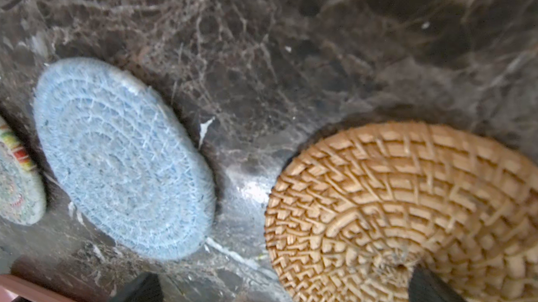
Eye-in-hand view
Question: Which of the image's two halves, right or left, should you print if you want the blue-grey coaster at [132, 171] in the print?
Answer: left

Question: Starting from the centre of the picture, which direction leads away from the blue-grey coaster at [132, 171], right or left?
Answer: right

